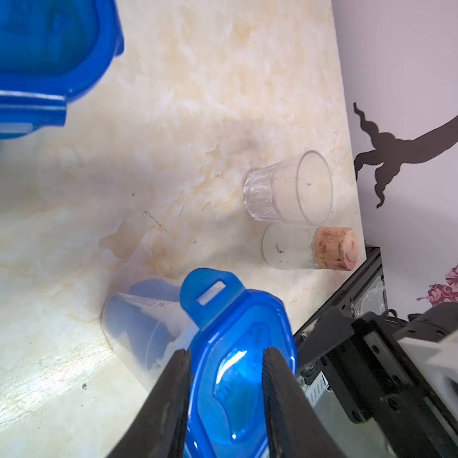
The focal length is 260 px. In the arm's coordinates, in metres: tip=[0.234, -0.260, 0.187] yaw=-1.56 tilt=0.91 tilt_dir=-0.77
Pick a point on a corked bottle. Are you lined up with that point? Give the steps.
Corked bottle: at (295, 247)
Going straight down, the gripper lands at: (92, 303)
Gap right in the picture ≈ 0.226 m
Gap up in the picture ≈ 0.047 m
Picture right, in the arm's axes = (cos(yaw), sin(yaw)) = (cos(-1.56), sin(-1.56)) = (0.011, -1.000)
Picture up, in the arm's axes = (-sin(yaw), cos(yaw)) = (1.000, 0.011)
Move = gap right × picture right + gap up × picture up = 0.226 × (0.011, -1.000) + 0.047 × (1.000, 0.011) = (0.049, -0.225) m
Goal = tip + move = (0.234, -0.260) + (0.049, -0.225) = (0.283, -0.485) m
Distance to move = √(0.049² + (-0.225)²) = 0.230 m
Lined up (within 0.02 m)? 0.230 ≥ 0.02, so no
